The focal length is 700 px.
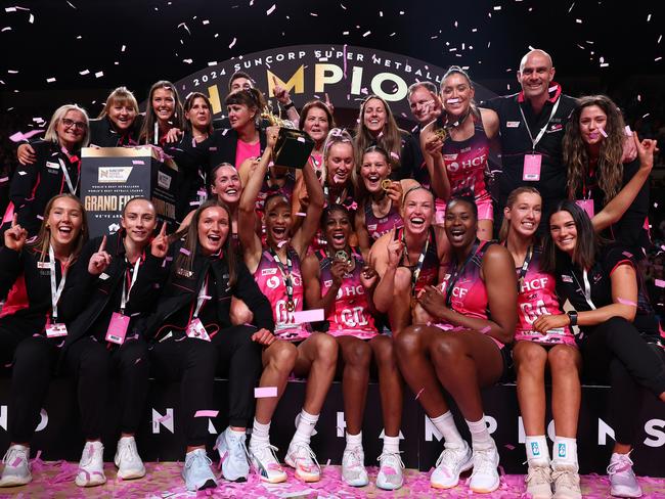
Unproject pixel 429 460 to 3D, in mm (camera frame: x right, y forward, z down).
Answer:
(392, 2854, 858)

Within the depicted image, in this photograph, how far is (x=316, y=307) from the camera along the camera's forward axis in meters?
3.11

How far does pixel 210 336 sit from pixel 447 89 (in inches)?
68.3

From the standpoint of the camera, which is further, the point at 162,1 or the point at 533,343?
the point at 162,1

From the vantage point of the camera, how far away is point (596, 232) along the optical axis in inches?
125

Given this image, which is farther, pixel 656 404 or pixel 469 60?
pixel 469 60

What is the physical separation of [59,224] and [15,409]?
31.2 inches

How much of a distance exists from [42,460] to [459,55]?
540 centimetres

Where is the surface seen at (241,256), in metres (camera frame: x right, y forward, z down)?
(-0.41, 3.19, 0.03)

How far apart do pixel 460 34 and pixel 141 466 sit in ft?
17.3

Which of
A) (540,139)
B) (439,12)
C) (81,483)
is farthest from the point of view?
(439,12)

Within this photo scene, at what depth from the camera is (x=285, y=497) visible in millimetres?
2480

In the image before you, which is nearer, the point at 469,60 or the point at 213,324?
the point at 213,324

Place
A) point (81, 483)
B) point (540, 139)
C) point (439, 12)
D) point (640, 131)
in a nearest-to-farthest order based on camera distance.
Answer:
1. point (81, 483)
2. point (540, 139)
3. point (439, 12)
4. point (640, 131)

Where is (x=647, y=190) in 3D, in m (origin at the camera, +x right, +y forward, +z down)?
(1.51, 3.38, -0.28)

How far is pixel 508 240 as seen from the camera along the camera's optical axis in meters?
3.04

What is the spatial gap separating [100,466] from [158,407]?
36 centimetres

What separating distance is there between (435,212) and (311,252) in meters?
0.68

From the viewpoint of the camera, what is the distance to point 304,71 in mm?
5875

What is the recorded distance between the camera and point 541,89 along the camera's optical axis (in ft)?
11.8

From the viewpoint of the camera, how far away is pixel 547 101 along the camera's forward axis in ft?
11.9

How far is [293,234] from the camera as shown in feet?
11.0

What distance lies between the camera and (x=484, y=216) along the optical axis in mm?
3574
